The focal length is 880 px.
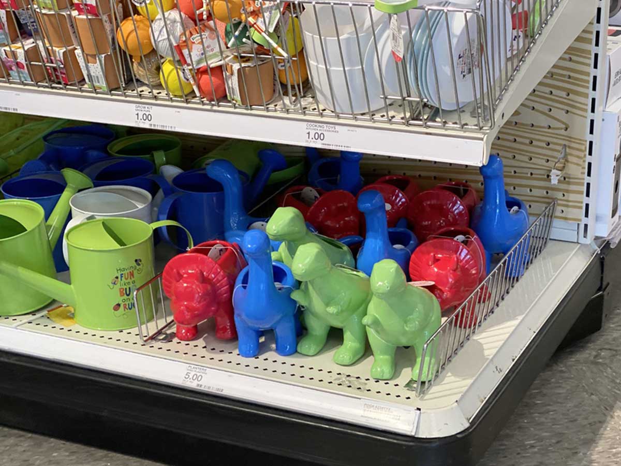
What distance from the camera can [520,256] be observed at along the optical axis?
159 cm

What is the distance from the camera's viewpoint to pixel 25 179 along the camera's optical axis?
1794 millimetres

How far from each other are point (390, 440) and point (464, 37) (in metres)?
0.56

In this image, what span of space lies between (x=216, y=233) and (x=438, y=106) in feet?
2.11

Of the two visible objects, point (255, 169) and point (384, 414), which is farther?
point (255, 169)

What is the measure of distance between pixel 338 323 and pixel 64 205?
2.02 feet

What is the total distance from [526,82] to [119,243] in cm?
75

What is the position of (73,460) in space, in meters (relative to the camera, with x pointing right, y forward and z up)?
(-0.41, 1.54, -0.40)

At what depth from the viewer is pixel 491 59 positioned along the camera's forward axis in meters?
1.21

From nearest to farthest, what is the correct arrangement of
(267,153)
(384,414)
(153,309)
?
(384,414) < (153,309) < (267,153)

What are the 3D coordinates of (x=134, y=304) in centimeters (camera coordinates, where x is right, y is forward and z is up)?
(-30, 149, -12)

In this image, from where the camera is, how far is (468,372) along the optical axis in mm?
1327

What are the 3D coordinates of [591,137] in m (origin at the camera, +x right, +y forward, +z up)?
(0.53, 1.67, 0.18)

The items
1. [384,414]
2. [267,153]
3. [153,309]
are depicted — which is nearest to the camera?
[384,414]

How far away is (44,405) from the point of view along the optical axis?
1.54m

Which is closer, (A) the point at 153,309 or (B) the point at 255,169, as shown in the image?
(A) the point at 153,309

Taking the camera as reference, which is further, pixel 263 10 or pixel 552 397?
pixel 552 397

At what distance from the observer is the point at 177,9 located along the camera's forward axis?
1.34 m

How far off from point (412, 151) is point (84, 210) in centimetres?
72

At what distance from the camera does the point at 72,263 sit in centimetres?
147

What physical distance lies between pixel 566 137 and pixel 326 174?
0.50m

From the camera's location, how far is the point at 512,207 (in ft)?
5.44

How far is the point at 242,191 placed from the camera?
168 cm
